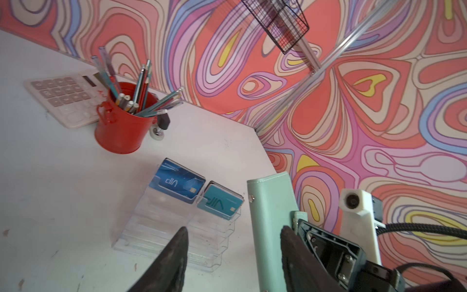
### Do you think the credit cards is narrow enough for the gripper fingers if they open to 4 centimeters?
No

### Find the credit cards in the image. Is the calculator to the right or left of it?
Left

### Down or up in the picture: which way must the calculator go to end up at the credit cards?
Down

